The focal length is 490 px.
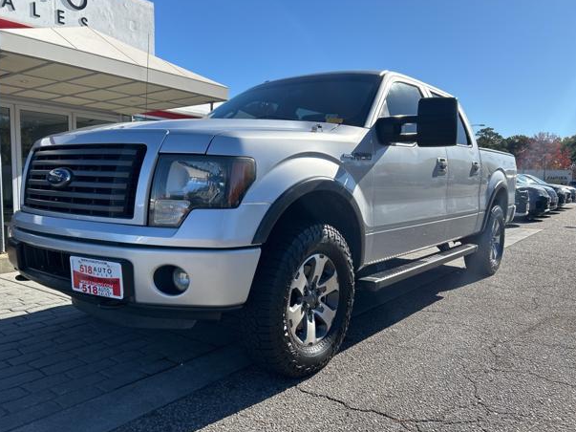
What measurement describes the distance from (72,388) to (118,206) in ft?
3.88

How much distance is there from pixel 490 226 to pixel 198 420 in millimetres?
4671

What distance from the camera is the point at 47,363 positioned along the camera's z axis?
328 cm

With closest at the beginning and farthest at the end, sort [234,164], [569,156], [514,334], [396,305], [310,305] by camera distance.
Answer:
[234,164] → [310,305] → [514,334] → [396,305] → [569,156]

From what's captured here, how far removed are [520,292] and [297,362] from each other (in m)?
3.61

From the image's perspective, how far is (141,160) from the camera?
103 inches

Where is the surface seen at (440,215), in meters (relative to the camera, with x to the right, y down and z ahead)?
(1.43, 0.00, 4.59)

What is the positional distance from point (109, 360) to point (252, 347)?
3.90 feet

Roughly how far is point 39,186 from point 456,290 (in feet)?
14.4

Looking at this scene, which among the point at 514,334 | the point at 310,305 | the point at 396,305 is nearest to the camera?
the point at 310,305

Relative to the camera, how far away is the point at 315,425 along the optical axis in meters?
2.54

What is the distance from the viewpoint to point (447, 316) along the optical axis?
4.51m

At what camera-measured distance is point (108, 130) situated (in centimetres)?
287

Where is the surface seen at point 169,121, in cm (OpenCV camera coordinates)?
(-72, -57, 299)

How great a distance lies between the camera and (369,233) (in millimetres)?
3533

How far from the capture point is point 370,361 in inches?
133

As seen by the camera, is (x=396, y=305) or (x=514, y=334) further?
(x=396, y=305)

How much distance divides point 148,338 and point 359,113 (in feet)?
7.77

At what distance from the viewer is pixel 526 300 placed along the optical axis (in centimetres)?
516

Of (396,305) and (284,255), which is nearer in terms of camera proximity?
(284,255)

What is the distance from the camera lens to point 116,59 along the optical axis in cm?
691

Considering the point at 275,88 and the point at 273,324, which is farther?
the point at 275,88

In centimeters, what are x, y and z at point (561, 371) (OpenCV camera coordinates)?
(184, 104, 330)
